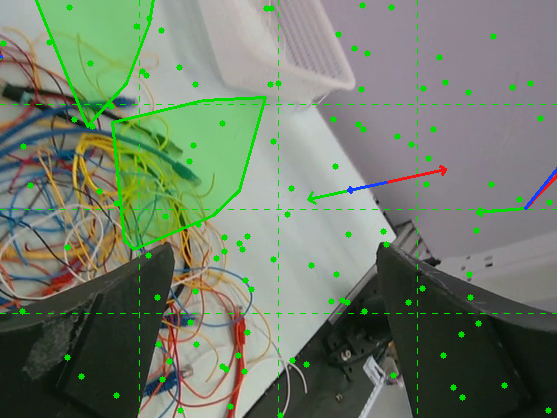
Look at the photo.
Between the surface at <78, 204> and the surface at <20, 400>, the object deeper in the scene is the surface at <78, 204>.
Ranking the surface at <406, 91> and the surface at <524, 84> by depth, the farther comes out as the surface at <406, 91>.
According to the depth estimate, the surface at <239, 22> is 19 inches from the camera.
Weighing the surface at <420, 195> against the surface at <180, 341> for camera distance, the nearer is the surface at <180, 341>.
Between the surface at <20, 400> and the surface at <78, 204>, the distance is 12 inches.
